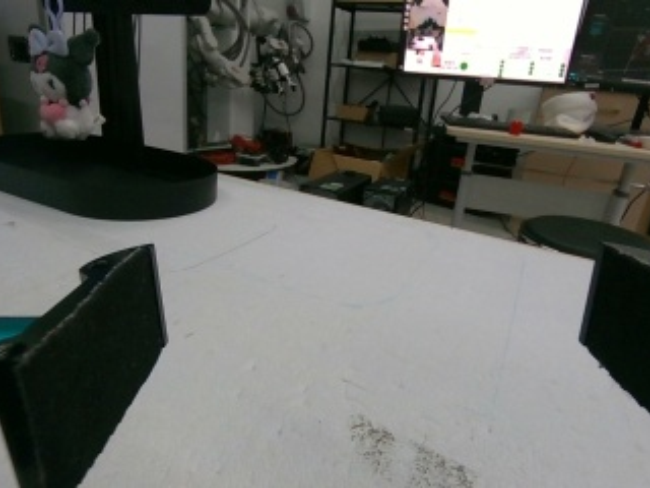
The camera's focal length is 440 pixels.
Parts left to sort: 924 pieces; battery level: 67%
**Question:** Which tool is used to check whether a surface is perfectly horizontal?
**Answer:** A spirit level

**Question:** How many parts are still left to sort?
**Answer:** There are 924 pieces left to sort.

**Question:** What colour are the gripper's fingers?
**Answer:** Black

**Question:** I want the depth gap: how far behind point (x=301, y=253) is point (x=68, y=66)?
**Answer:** About 0.139 m.

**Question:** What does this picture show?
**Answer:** A white tabletop seen between two dark gripper fingers, with a small plush toy hanging at the left and a cluttered workspace with shelves and screens behind.

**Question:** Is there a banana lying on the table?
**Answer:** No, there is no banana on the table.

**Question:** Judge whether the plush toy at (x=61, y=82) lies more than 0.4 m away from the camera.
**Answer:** Yes.

